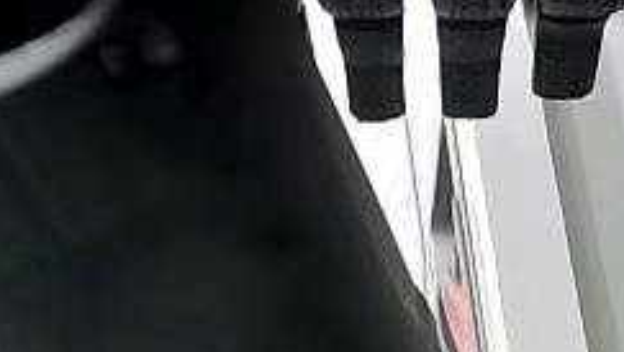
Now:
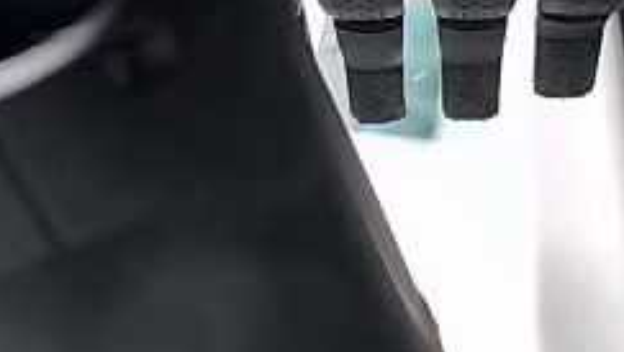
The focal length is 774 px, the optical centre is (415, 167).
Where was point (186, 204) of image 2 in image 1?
on the gripper
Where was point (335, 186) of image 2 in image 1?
on the gripper
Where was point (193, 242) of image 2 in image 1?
on the gripper
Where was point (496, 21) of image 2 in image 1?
on the gripper
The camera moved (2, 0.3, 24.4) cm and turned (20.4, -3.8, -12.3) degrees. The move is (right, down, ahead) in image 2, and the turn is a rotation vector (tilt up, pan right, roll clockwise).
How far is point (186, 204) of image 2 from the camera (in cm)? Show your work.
Same point in image 1: it moves with the camera, so can't triangulate
Depth by eye ≈ 5.5 cm
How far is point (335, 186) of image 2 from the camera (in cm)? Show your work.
Same point in image 1: it moves with the camera, so can't triangulate
Depth by eye ≈ 6.1 cm
